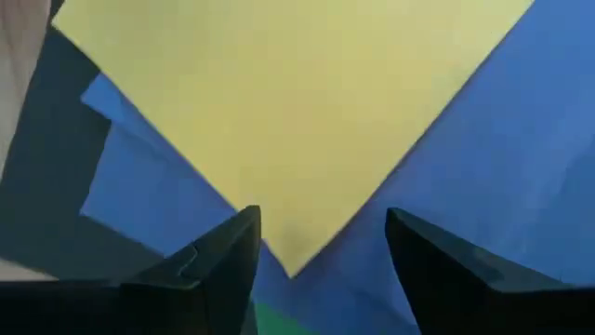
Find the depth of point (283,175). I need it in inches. 5.5 inches.
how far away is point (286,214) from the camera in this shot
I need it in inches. 5.4 inches.
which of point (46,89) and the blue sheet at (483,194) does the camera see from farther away Point (46,89).
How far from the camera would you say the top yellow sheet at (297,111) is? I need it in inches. 5.6 inches.
